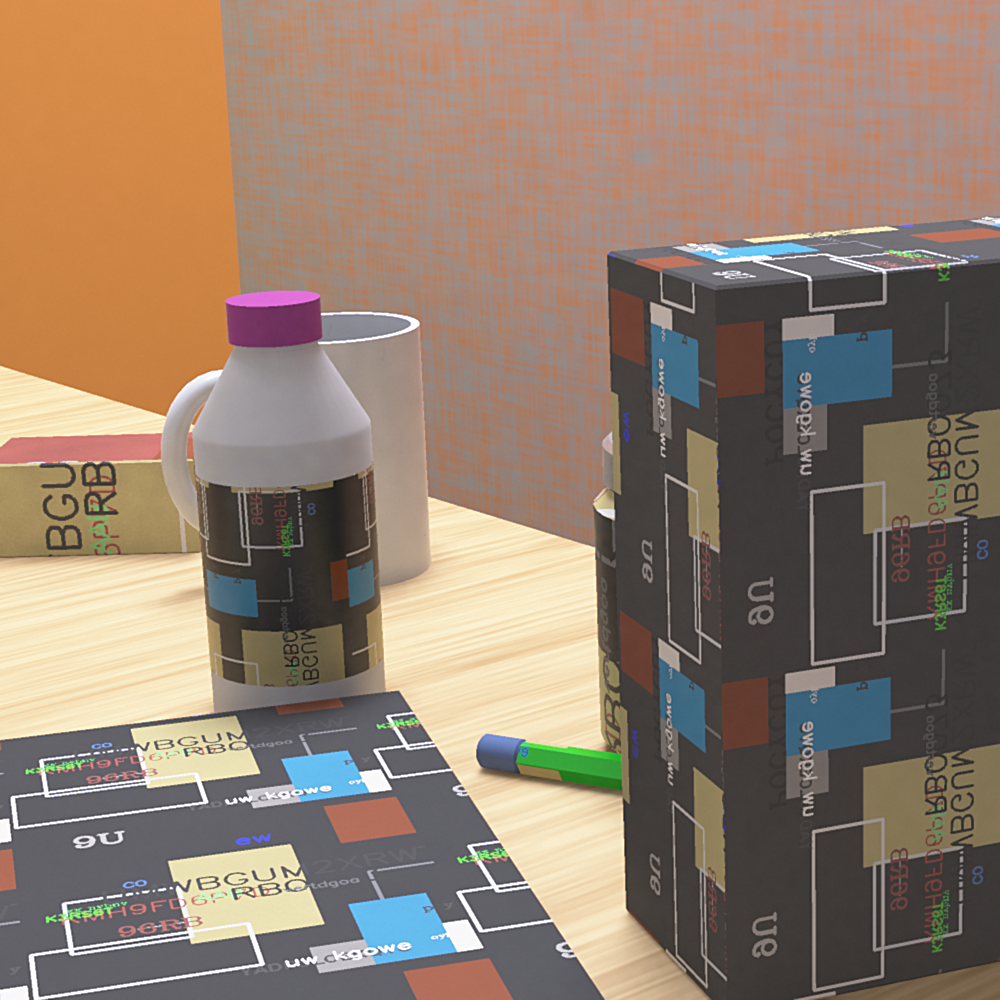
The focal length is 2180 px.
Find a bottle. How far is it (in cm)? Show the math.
Pixel: (286, 516)
Edges: (271, 291), (300, 701)
Apparent size = √((300 − 271)² + (701 − 291)²) = 411 px
Actual size ≈ 13.1 cm
Distance = focal length × actual size / apparent size = 2180 × 13.1 / 411 = 69.5 cm
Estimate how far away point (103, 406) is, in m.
1.212
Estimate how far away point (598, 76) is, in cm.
114.8
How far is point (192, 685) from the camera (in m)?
0.746
